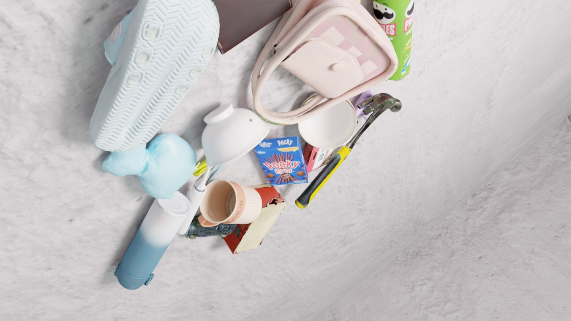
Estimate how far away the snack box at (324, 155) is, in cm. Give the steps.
Edge pixels: (303, 153), (363, 123)
Actual size across the view ≈ 14.9 cm
Apparent size = √((363 − 303)² + (153 − 123)²) = 67 px
Focal length ≈ 410 px
Depth = focal length × actual size / apparent size = 410 × 14.9 / 67 = 91.2 cm
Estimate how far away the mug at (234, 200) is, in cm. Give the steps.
Edge pixels: (199, 205), (262, 205)
Actual size across the view ≈ 12.5 cm
Apparent size = 262 − 199 = 63 px
Depth = focal length × actual size / apparent size = 410 × 12.5 / 63 = 81.3 cm
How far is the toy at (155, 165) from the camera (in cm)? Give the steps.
Edge pixels: (112, 151), (179, 188)
Actual size across the view ≈ 11.6 cm
Apparent size = √((179 − 112)² + (188 − 151)²) = 77 px
Depth = focal length × actual size / apparent size = 410 × 11.6 / 77 = 61.8 cm
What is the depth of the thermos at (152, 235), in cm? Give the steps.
Edge pixels: (179, 192), (126, 288)
Actual size across the view ≈ 20.3 cm
Apparent size = √((179 − 126)² + (288 − 192)²) = 110 px
Depth = focal length × actual size / apparent size = 410 × 20.3 / 110 = 75.7 cm
